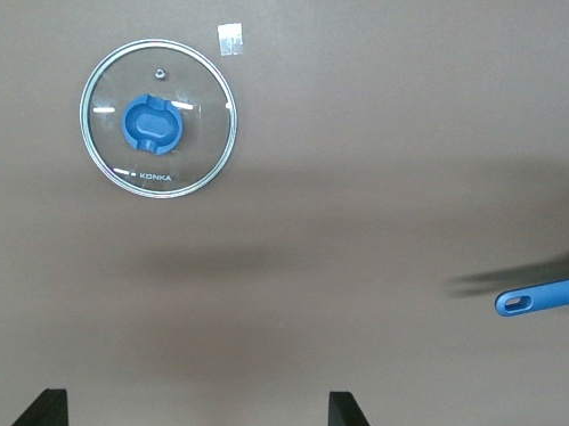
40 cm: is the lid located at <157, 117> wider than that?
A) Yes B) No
B) No
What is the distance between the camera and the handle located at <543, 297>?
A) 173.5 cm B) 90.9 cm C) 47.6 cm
C) 47.6 cm
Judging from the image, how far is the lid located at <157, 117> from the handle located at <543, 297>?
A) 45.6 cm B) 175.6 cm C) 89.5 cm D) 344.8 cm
A) 45.6 cm
